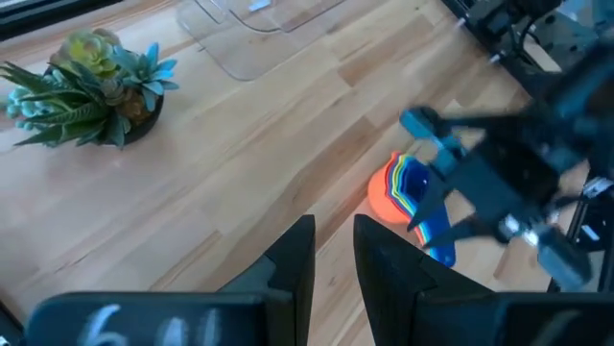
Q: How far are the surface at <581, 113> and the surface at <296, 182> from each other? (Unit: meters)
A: 0.284 meters
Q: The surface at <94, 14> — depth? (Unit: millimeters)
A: 382 millimeters
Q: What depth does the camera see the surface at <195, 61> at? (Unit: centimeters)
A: 41.0 centimeters
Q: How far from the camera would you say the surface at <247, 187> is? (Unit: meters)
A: 0.377 meters
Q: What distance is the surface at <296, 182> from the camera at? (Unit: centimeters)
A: 40.3 centimeters
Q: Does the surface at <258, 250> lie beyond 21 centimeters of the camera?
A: yep
